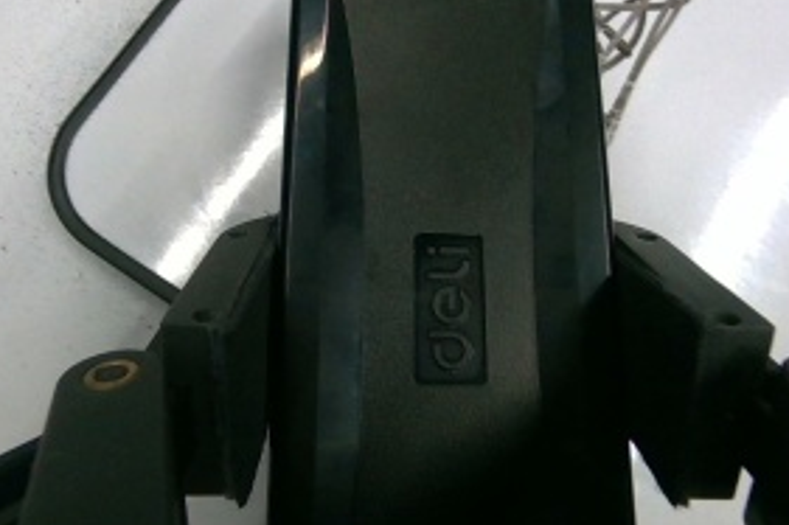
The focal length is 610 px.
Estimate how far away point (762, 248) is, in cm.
11.9
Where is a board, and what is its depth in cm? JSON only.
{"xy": [209, 153], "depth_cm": 12.4}
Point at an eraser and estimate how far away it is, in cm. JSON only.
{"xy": [447, 237], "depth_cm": 7.9}
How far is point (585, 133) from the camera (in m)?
0.08
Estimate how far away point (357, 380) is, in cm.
7.4
